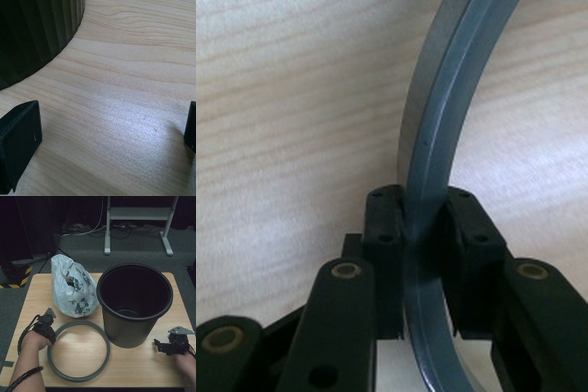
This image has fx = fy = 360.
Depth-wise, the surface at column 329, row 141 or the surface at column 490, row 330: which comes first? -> The surface at column 490, row 330
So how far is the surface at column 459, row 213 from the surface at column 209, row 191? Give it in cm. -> 8.3 centimetres
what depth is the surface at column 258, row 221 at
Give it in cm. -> 12.2 centimetres
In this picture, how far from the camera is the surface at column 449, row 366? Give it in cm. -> 10.0 centimetres
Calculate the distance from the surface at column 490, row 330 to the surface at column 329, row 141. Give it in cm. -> 7.5 centimetres
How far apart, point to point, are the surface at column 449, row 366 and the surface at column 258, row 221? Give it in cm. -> 7.7 centimetres
